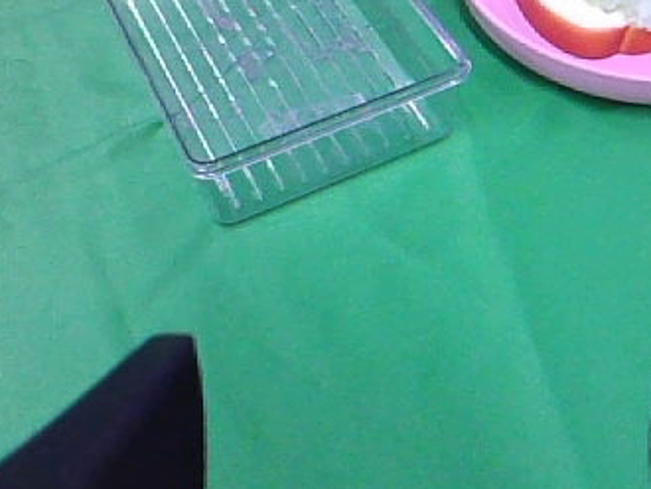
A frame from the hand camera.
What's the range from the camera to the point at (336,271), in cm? about 42.9 cm
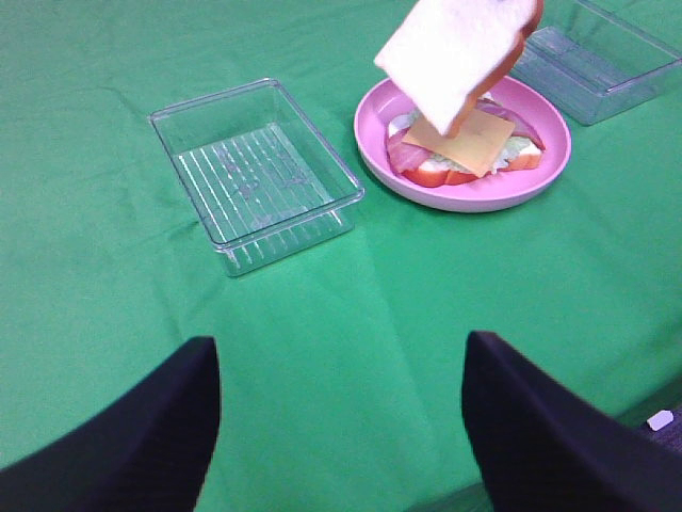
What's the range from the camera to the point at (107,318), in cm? about 41.3 cm
